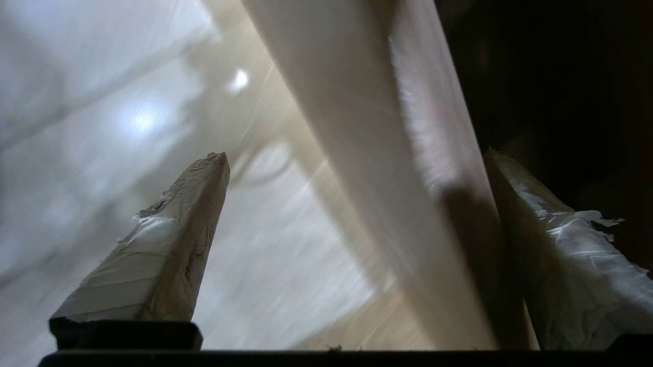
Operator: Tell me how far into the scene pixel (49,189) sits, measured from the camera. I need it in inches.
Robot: 18.7 in
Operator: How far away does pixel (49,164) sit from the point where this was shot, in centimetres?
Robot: 46.3 cm
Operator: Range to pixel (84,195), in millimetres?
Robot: 485 mm
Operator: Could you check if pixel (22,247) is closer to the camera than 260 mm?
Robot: No
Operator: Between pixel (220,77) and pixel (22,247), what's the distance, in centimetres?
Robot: 40.4 cm
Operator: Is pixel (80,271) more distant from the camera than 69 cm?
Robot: No
